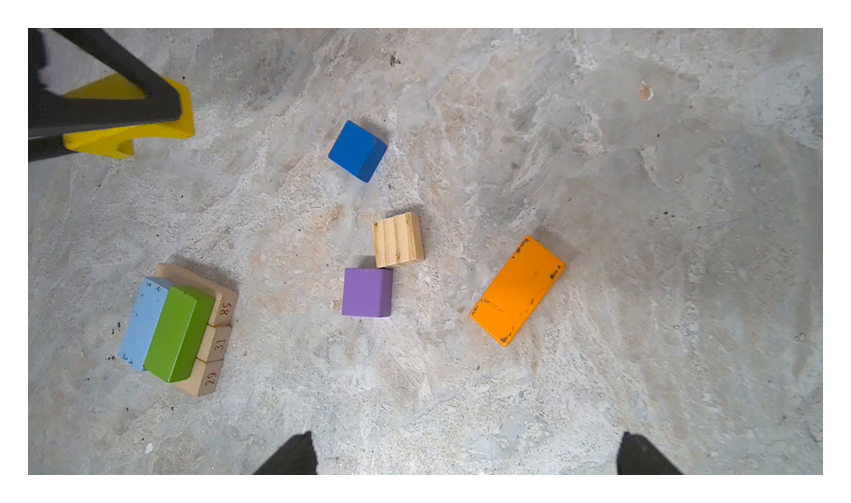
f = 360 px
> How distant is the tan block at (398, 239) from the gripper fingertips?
approx 0.163 meters
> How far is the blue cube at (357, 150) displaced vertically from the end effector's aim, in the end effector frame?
Should be 0.029 meters up.
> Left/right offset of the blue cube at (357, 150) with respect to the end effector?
Approximately 0.072 meters to the left.
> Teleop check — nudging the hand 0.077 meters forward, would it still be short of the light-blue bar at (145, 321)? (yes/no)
yes
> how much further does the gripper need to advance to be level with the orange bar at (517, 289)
0.121 meters in the pointing direction.
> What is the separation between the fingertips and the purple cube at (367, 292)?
It measures 0.163 meters.
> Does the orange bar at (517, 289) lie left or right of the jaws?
For the orange bar at (517, 289), it's right.
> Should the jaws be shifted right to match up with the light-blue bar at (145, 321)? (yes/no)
no
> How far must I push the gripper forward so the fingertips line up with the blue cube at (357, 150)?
The blue cube at (357, 150) is 0.197 meters ahead.
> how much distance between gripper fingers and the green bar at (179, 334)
0.266 meters away.
